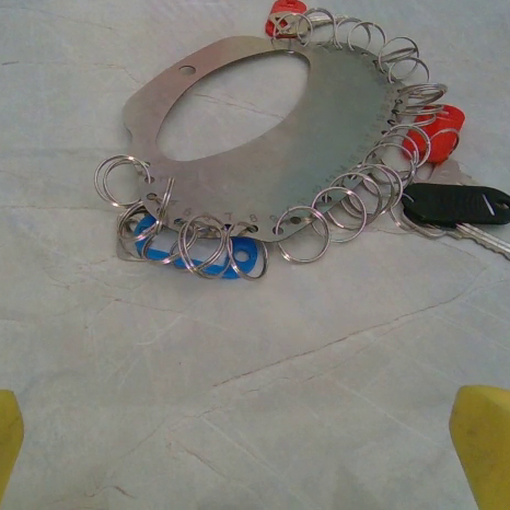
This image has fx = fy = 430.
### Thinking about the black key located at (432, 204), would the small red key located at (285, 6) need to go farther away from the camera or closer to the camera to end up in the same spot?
closer

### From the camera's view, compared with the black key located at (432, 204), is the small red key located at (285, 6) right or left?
left

